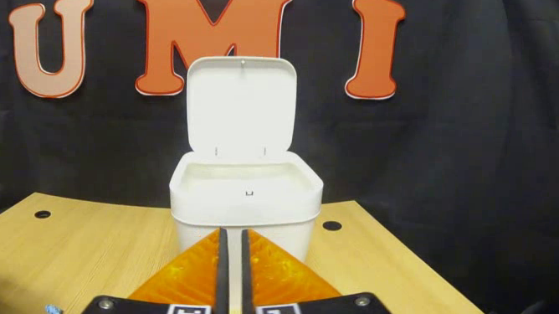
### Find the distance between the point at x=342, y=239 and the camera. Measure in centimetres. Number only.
62.8

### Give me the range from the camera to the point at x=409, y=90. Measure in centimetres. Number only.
66.0

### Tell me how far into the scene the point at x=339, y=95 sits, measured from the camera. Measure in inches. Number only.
24.8

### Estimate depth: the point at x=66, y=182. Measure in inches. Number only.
24.6

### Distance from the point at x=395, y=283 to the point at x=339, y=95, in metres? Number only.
0.500

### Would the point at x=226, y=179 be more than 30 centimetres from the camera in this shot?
Yes

